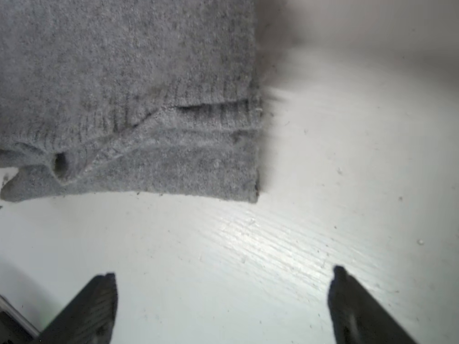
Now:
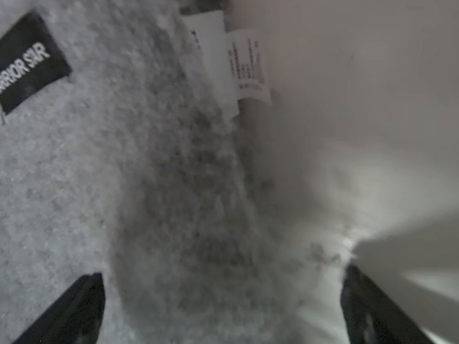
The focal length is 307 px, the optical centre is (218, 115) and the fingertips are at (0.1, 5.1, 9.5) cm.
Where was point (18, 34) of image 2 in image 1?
out of view
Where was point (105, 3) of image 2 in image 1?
out of view
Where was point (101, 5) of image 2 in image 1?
out of view
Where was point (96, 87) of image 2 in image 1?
out of view
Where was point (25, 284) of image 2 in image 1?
[108, 45]
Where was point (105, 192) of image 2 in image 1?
out of view
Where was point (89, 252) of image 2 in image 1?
[160, 4]
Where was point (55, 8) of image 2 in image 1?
out of view
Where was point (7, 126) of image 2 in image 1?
out of view
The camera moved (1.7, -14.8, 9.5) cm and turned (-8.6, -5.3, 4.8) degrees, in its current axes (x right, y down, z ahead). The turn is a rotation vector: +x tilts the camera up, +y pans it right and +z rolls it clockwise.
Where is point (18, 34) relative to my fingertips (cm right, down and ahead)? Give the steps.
Match in image 1: out of view, so can't triangulate
Depth ≈ 9.5 cm
Right of the camera ≈ -6.2 cm
Down from the camera ≈ -2.3 cm
Offset = (right, down, depth) - fingertips = (-6.2, -2.3, 9.5) - (0.1, 5.1, 9.5) = (-6.3, -7.4, 0.0) cm
Would closing now pinch that exact spot? no
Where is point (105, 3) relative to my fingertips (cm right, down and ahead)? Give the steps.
Match in image 1: out of view, so can't triangulate
Depth ≈ 7.6 cm
Right of the camera ≈ -2.8 cm
Down from the camera ≈ -2.6 cm
Offset = (right, down, depth) - fingertips = (-2.8, -2.6, 7.6) - (0.1, 5.1, 9.5) = (-2.9, -7.7, -1.9) cm
Would closing now pinch that exact spot? no
